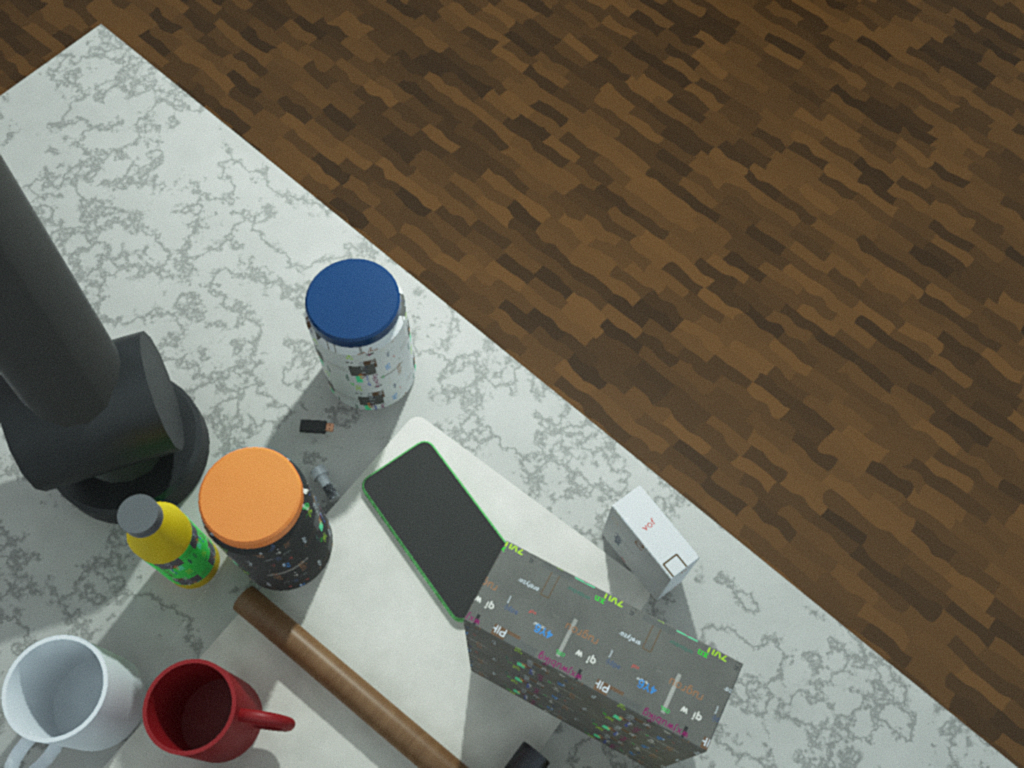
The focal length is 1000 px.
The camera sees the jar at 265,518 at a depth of 0.74 m.
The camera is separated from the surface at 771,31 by 2.19 m.
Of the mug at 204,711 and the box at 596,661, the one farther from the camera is the mug.
